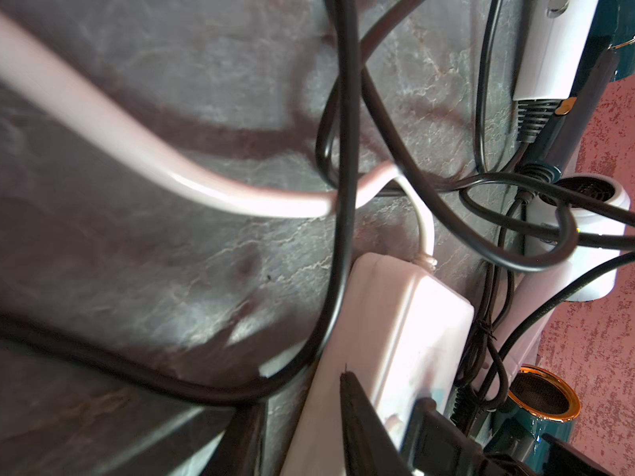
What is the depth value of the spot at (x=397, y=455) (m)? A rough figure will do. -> Estimated at 0.06 metres.
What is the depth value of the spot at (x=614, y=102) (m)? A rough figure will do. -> 0.49 metres.
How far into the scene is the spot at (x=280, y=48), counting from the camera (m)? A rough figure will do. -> It's 0.08 metres away.
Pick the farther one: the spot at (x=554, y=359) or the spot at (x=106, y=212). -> The more distant is the spot at (x=554, y=359).
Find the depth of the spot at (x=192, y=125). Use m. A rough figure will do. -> Roughly 0.06 metres from the viewpoint.
